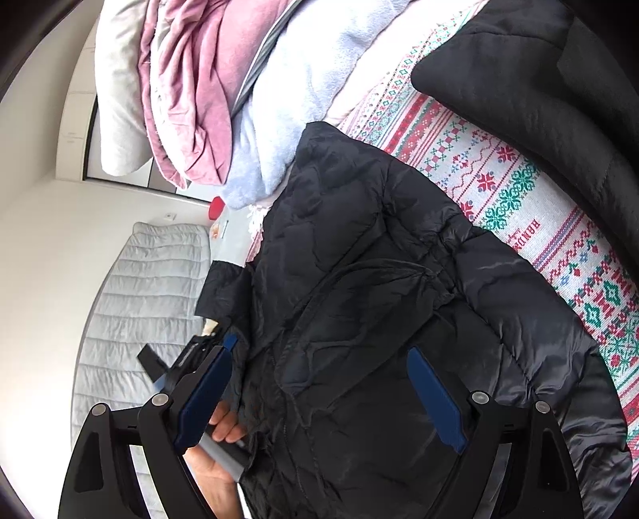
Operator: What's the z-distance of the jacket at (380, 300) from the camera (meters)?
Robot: 0.194
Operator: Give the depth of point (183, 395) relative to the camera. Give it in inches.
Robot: 2.8
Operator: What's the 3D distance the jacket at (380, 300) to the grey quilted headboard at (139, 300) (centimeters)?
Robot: 132.8
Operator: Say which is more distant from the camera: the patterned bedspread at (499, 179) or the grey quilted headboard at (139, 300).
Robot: grey quilted headboard
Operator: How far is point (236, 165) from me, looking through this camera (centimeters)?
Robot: 40.5
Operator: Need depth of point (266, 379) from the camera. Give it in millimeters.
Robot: 415
